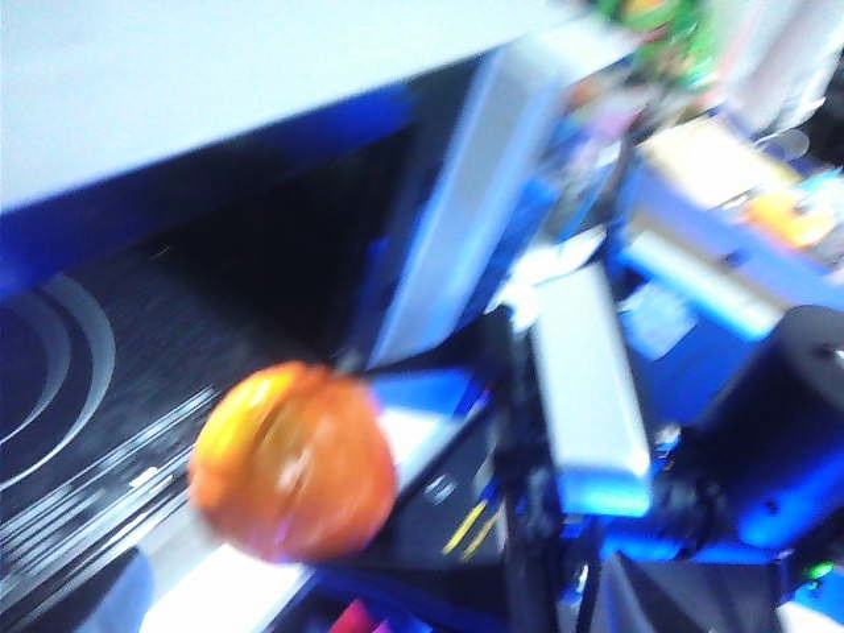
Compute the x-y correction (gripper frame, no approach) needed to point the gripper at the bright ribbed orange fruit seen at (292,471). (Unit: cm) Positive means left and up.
(3.9, -6.2)

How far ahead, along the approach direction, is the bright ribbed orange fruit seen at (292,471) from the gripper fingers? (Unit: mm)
85

